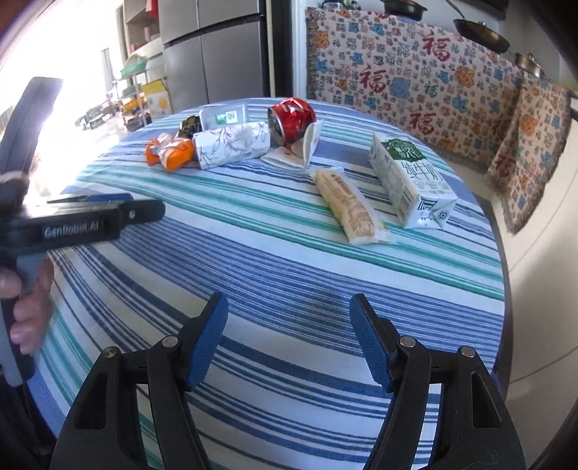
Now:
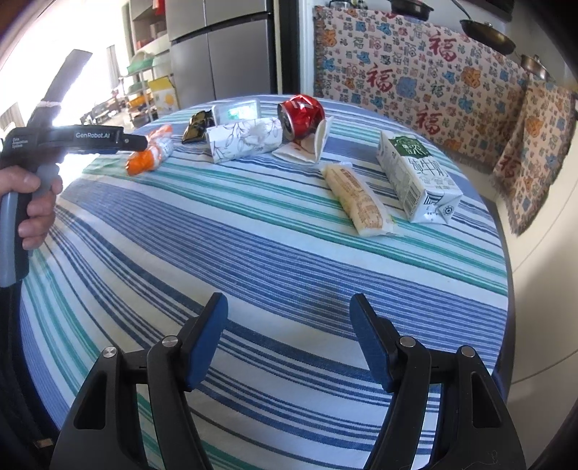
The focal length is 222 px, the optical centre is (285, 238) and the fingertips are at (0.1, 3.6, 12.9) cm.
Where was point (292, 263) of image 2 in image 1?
[281, 274]
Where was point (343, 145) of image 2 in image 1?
[334, 148]
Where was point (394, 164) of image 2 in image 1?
[387, 168]
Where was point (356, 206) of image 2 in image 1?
[347, 213]
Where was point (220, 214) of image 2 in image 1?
[208, 223]
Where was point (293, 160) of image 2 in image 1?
[282, 166]
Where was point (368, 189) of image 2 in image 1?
[360, 195]
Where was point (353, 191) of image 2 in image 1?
[344, 197]
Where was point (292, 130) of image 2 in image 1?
[282, 134]
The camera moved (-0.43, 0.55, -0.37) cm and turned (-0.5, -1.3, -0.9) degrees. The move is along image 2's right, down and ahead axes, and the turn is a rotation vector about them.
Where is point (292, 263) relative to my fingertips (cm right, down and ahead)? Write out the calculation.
Same point in image 1: (281, 274)
Lens distortion: small
Without the rotation = (281, 274) rotated by (0.5, 1.3, 0.9) degrees = (285, 272)
Disparity in y = 272 - 263 = 9 px, too small to triangulate
Depth by eye ≈ 14.9 cm
Right of the camera = (x - centre x) * depth / focal length = (292 - 285) * 14.9 / 222 = 0.5 cm
Down from the camera = (y - centre y) * depth / focal length = (263 - 238) * 14.9 / 222 = 1.7 cm
From the fingertips = (right, down, depth) - fingertips = (0.5, 1.7, 14.9) - (0.1, 3.6, 12.9) = (0.4, -1.9, 2.0) cm
Would closing now pinch that exact spot? no
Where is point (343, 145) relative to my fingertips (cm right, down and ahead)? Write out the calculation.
Same point in image 1: (334, 148)
Lens distortion: small
Without the rotation = (334, 148) rotated by (0.5, 1.3, 0.9) degrees = (341, 146)
Disparity in x = 341 - 343 = -2 px, too small to triangulate
Depth by eye ≈ 26.0 cm
Right of the camera ≈ 7.3 cm
Down from the camera ≈ -11.9 cm
From the fingertips = (right, down, depth) - fingertips = (7.3, -11.9, 26.0) - (0.1, 3.6, 12.9) = (7.2, -15.5, 13.1) cm
Would closing now pinch that exact spot? no
